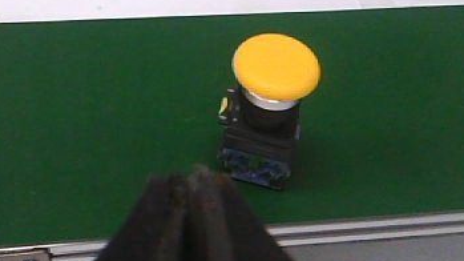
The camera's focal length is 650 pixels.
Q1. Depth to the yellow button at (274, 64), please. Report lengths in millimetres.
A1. roughly 292mm

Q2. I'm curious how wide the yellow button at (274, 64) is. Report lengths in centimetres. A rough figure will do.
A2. roughly 4cm

